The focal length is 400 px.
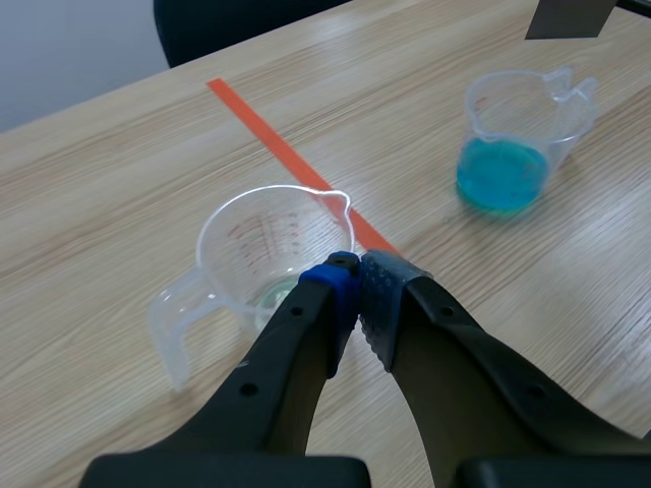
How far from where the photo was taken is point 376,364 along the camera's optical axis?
0.923 ft

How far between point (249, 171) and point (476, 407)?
0.36 meters

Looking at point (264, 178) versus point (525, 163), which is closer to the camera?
point (525, 163)

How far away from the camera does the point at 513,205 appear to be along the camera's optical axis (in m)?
0.34

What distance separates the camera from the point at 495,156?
30.4cm

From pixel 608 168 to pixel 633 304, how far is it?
0.15 meters

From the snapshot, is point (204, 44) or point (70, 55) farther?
point (70, 55)

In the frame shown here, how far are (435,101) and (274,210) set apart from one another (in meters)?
0.28

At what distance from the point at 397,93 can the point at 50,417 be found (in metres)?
0.45

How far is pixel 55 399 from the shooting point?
278 millimetres

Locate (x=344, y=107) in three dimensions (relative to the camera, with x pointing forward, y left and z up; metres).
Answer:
(0.453, -0.018, 0.165)

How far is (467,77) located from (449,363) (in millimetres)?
482

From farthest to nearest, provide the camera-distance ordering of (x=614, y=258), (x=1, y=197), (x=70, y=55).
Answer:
(x=70, y=55)
(x=1, y=197)
(x=614, y=258)

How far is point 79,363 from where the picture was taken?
0.957 feet

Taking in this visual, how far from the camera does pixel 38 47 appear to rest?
76.9cm

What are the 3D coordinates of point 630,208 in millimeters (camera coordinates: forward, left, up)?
(348, -265, 38)

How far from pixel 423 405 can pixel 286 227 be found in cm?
21.2

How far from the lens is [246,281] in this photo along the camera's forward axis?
1.024ft

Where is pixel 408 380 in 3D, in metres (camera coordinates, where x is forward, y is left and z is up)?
(0.098, -0.020, -0.032)

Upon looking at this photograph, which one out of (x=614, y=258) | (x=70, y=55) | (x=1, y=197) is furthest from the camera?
(x=70, y=55)

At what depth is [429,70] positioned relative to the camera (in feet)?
1.60

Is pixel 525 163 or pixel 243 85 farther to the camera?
pixel 243 85

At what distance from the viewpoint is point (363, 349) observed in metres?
0.29
